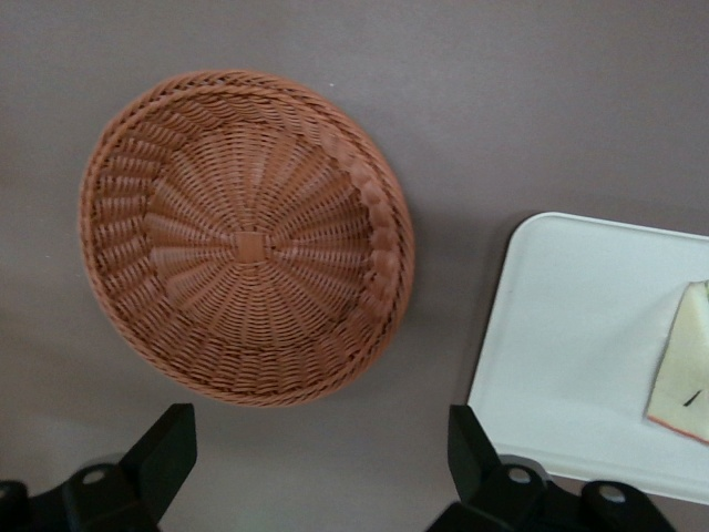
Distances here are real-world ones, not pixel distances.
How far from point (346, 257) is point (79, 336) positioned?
318mm

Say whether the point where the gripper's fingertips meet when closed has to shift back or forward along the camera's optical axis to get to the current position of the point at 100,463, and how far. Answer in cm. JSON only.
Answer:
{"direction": "back", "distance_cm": 5.7}

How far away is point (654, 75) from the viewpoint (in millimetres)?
338

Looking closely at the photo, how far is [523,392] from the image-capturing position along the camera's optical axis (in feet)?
1.410

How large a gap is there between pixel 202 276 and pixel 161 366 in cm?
9.3

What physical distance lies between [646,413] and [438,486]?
0.226 meters

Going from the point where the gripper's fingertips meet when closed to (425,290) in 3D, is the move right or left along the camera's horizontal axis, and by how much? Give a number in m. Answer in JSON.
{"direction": "right", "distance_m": 0.077}

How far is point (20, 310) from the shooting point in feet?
1.543

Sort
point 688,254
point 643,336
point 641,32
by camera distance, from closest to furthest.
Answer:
point 641,32 → point 688,254 → point 643,336

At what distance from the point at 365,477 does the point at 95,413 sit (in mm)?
324

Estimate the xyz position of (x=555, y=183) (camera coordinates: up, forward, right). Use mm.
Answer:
(76, 369, 171)

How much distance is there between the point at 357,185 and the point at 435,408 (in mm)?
245

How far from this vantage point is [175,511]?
0.534 m

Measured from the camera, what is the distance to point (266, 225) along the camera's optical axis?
1.283 feet

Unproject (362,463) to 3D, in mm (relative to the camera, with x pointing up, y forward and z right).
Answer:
(-216, 481, 6)

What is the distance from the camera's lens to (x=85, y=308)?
18.13 inches

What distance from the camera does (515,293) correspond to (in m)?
0.400

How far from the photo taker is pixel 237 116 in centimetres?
36.2

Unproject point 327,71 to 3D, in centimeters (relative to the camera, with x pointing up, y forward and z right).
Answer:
(17.0, 36.3, -2.6)

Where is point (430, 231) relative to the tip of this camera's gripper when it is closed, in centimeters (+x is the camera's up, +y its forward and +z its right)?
(9.0, 23.0, 7.9)

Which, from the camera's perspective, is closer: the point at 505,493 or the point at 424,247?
the point at 505,493

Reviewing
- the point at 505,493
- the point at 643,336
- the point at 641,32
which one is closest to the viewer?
the point at 505,493

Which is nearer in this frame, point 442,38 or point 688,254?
point 442,38

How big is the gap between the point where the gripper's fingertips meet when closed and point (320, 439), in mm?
343

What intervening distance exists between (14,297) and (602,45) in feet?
2.022

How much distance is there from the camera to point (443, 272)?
0.404 meters

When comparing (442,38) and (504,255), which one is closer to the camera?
(442,38)
